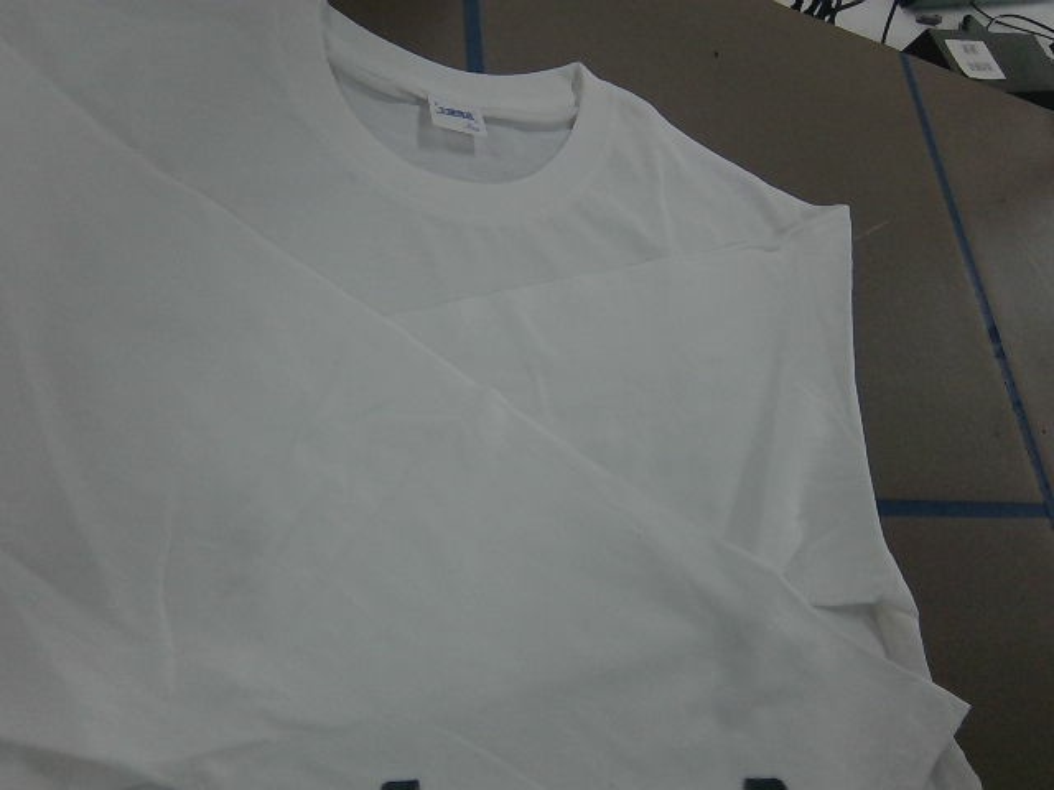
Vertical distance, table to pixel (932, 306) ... 0 centimetres
